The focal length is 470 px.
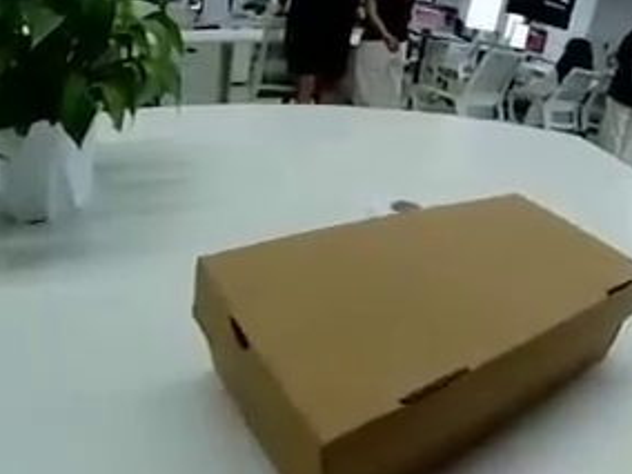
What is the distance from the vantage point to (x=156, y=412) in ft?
0.96

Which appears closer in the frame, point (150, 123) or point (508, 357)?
point (508, 357)

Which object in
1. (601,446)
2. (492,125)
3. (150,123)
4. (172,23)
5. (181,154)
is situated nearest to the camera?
(601,446)

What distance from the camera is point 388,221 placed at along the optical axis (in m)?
0.34

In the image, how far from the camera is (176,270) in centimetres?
44.6

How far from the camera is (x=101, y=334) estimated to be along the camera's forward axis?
36.1 cm

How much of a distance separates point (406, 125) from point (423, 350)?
2.715ft

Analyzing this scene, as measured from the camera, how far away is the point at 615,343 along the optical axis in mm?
358

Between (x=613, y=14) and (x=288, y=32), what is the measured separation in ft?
18.67

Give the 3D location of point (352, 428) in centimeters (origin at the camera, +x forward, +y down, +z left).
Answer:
(17.8, 7.6, -1.2)

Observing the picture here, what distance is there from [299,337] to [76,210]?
0.47 m

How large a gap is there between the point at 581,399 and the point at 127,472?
326mm

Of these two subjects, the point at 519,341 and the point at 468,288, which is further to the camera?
the point at 468,288

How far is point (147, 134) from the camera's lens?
2.828 ft

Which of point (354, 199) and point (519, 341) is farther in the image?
point (354, 199)

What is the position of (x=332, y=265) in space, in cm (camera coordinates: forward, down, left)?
(28.6, 1.7, -1.0)

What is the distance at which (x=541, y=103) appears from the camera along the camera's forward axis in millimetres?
3035

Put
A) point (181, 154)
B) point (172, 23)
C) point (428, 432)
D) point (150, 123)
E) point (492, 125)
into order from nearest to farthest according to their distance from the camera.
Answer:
point (428, 432)
point (172, 23)
point (181, 154)
point (150, 123)
point (492, 125)

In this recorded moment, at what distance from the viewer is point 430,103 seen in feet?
10.14

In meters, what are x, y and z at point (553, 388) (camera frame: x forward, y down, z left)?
(0.295, 0.108, -0.168)

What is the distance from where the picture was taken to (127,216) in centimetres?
54.9

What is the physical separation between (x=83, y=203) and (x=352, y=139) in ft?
1.59

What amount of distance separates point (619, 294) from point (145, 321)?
1.218ft
